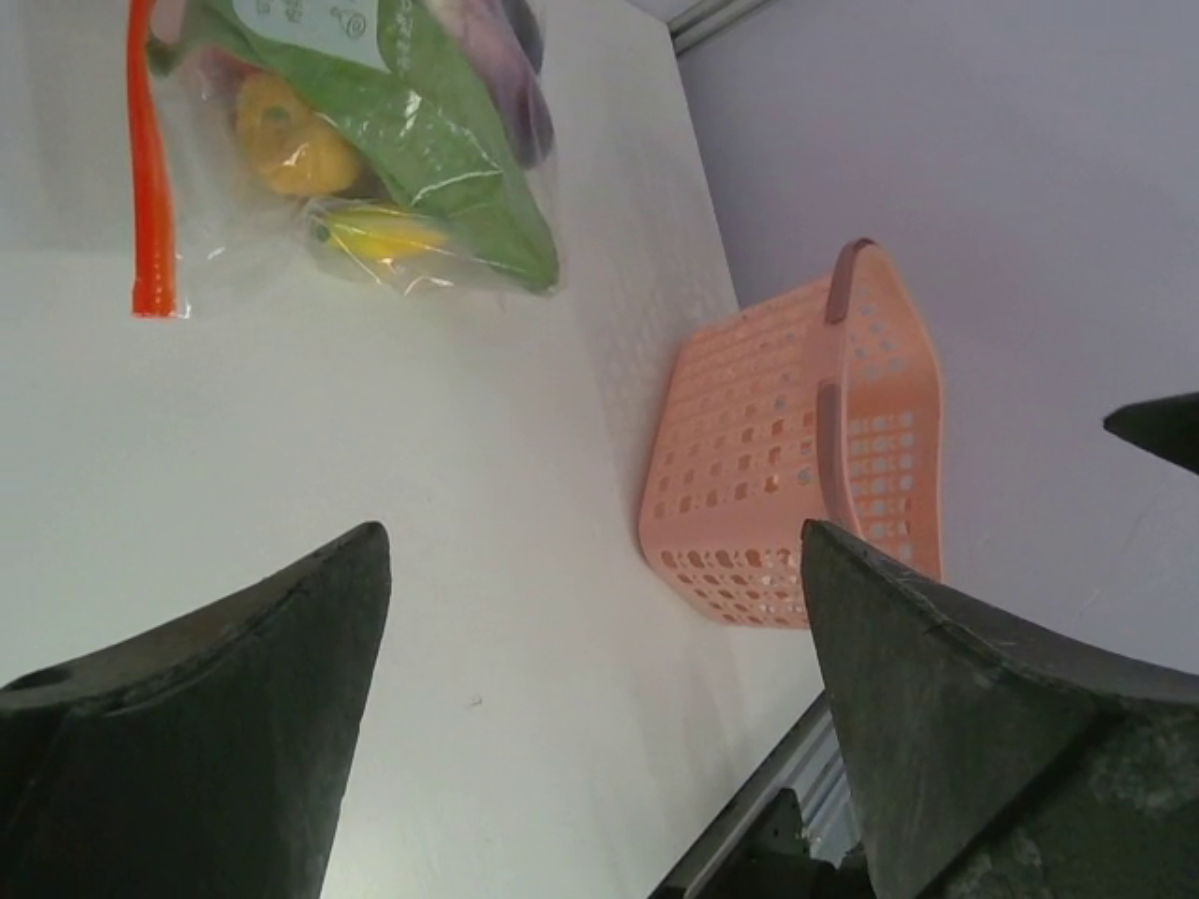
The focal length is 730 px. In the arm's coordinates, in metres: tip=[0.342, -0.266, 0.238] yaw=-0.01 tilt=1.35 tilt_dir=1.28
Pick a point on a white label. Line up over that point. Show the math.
White label: at (289, 27)
Going straight down, the gripper lands at: (157, 621)
Error right in the picture ≈ -0.030 m (as if seen from straight overhead; perspective puts the point's pixel right of the landing spot)
Error up in the picture ≈ 0.206 m
Picture right, in the arm's axes = (cos(yaw), sin(yaw)) = (cos(-0.01), sin(-0.01)) = (1.000, -0.010)
Picture up, in the arm's axes = (-sin(yaw), cos(yaw)) = (0.010, 1.000)
Move = error right * picture right + error up * picture up = -0.030 * (1.000, -0.010) + 0.206 * (0.010, 1.000) = (-0.028, 0.206) m
Target = tip + move = (0.342, -0.266) + (-0.028, 0.206) = (0.314, -0.060) m
Length of the move = sqrt((-0.028)^2 + 0.206^2) = 0.208 m
Already lined up (within 0.02 m)? 0.208 >= 0.02, so no
